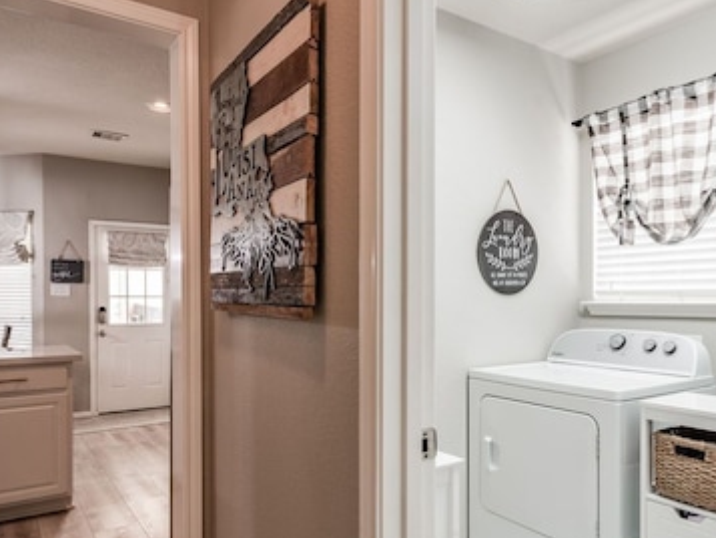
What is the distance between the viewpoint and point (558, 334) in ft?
9.63

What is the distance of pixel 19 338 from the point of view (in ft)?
19.6

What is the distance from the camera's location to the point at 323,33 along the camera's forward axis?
50.1 inches

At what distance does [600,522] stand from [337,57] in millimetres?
1766

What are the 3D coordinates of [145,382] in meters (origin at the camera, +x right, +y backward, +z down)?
(-2.25, -6.41, 1.22)

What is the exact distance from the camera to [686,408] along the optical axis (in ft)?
5.94

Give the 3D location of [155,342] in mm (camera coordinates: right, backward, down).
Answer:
(-2167, -6499, 801)

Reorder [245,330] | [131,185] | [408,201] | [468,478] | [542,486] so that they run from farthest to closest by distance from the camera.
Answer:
[131,185], [468,478], [542,486], [245,330], [408,201]

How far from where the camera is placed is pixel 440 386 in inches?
101

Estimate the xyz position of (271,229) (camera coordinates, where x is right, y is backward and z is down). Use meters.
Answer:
(-0.20, -1.41, -0.09)

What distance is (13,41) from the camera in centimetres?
331

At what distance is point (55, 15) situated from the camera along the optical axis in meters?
1.83

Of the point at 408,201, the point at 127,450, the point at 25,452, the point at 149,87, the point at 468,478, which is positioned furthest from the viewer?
the point at 127,450

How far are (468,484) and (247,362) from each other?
1.44 m

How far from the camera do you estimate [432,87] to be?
1107mm

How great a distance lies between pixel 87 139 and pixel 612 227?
14.8ft

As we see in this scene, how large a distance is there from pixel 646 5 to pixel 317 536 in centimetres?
251

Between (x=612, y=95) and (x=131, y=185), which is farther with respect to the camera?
(x=131, y=185)

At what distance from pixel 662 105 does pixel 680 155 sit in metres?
0.25

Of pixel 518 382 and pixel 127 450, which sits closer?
pixel 518 382

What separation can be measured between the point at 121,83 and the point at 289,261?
3.16 metres

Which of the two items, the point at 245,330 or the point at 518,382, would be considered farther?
the point at 518,382

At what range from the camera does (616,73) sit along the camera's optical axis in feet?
9.51
